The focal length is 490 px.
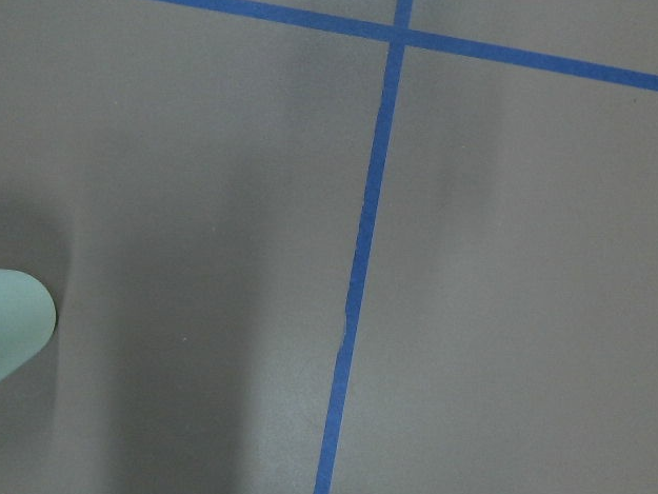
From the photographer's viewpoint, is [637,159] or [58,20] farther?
[637,159]

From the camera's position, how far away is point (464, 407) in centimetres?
32.6

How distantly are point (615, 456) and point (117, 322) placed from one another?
0.35 metres

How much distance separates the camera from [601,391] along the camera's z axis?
33.0 centimetres

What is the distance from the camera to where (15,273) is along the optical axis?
0.955 feet

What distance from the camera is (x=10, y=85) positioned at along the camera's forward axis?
0.30m

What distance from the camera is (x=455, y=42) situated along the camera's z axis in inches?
12.38

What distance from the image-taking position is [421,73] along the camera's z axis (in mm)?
314

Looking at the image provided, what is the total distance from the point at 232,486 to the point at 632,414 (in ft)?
0.90

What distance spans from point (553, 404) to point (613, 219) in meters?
0.13

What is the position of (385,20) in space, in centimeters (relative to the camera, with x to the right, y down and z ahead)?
(3.7, -14.5, 31.2)

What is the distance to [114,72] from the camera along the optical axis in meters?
0.31

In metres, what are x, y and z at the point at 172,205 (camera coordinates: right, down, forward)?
(-0.101, -0.026, 0.311)

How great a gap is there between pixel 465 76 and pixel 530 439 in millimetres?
247

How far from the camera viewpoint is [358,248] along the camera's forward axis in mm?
318

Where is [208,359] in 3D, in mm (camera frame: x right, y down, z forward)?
(-78, 74, 317)

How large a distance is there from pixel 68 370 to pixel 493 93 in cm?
32.9

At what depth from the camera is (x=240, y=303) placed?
1.037ft

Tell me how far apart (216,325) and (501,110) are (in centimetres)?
23.4
